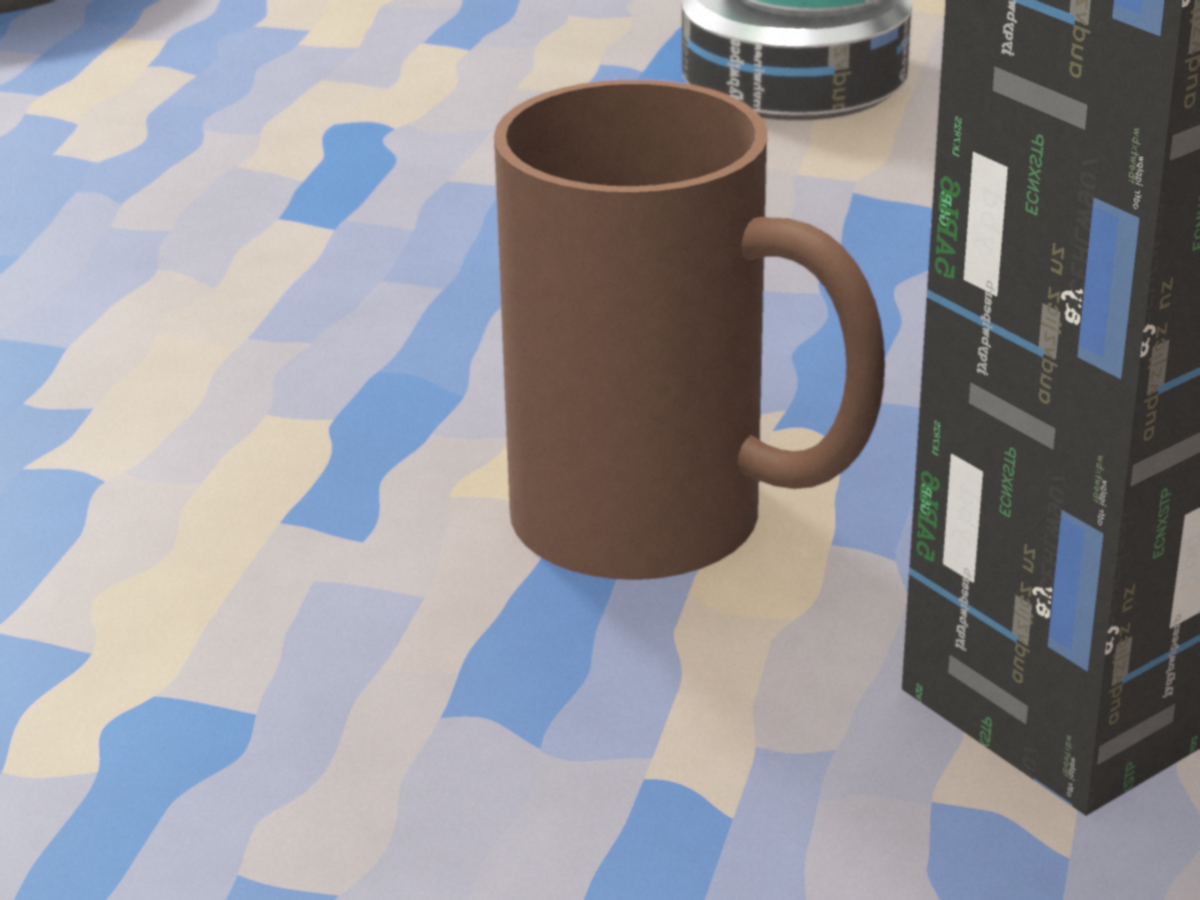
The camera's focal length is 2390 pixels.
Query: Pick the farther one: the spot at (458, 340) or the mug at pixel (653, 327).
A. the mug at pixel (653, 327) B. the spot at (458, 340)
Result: B
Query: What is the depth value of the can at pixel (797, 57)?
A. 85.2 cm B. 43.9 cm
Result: A
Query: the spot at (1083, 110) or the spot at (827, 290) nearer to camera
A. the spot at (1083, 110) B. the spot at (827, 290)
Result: A
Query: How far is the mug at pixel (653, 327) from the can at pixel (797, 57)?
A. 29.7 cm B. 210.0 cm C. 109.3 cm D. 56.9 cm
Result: A
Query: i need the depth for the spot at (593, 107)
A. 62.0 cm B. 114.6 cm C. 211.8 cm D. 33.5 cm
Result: A
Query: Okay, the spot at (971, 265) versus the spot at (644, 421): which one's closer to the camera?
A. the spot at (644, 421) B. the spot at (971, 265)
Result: B
